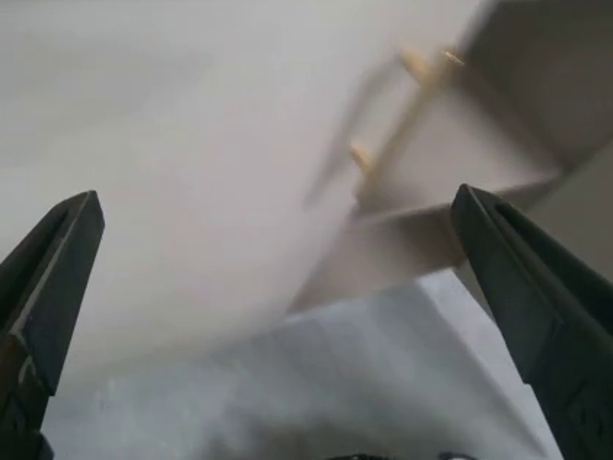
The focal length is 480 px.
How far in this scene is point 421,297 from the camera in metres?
1.01

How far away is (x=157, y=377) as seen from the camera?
77.7 cm

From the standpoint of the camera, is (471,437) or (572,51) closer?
(572,51)

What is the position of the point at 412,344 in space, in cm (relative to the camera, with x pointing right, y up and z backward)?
(19.9, -22.0, -94.9)

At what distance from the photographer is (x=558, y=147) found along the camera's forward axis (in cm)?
69.7

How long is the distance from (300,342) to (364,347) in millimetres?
124

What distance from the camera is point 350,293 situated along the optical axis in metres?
0.82

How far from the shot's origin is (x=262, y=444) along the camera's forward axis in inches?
30.86

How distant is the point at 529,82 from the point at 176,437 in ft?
2.47

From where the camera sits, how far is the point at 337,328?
3.015 ft

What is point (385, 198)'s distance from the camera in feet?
1.92

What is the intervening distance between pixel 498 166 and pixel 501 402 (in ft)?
1.64

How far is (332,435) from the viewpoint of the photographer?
0.82 metres

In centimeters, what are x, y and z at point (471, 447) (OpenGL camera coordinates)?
(28.6, -38.5, -88.5)

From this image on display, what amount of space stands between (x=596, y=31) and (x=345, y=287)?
486 mm

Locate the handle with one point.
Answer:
[415,109]

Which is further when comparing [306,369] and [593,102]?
[306,369]

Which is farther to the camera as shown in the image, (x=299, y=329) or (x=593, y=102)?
(x=299, y=329)
